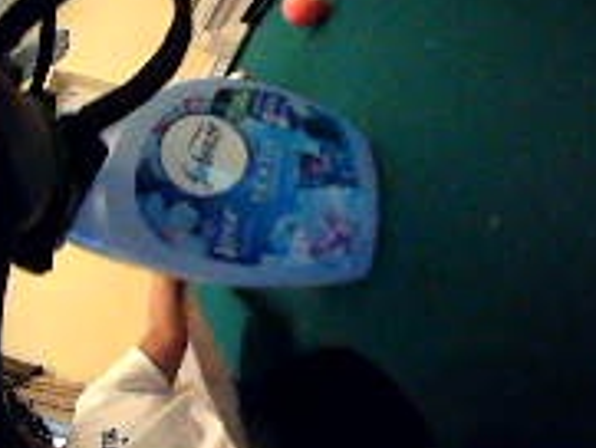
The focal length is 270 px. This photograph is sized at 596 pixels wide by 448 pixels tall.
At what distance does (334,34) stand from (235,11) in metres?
2.915

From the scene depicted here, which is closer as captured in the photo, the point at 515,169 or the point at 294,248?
the point at 515,169

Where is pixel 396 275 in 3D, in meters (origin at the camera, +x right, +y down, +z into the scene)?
(0.044, 0.024, 0.115)

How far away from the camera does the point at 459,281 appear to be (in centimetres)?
8.4

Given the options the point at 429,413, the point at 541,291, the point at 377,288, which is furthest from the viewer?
the point at 377,288

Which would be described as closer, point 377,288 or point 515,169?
point 515,169

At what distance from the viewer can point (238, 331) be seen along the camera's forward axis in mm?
196

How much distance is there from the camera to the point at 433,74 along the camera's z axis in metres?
0.113

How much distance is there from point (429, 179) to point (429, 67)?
6.7 centimetres

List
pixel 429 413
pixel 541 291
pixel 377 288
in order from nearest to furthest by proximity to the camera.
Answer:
pixel 541 291, pixel 429 413, pixel 377 288

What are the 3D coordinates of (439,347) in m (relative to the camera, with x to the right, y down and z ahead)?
(0.051, 0.048, 0.086)

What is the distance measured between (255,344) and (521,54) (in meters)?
0.222

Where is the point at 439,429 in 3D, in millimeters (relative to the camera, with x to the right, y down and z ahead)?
(49, 82, 74)

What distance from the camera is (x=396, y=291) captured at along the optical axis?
113 mm

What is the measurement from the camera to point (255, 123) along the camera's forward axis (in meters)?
0.100

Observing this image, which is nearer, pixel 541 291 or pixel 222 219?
pixel 541 291

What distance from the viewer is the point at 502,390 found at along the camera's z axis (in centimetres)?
5.7

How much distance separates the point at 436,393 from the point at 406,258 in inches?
2.35

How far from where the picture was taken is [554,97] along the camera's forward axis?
0.175ft

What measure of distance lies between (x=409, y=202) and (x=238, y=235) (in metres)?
0.077

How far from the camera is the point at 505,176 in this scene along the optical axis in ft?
0.236

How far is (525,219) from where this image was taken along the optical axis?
0.207 ft

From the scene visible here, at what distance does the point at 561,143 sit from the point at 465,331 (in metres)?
0.072
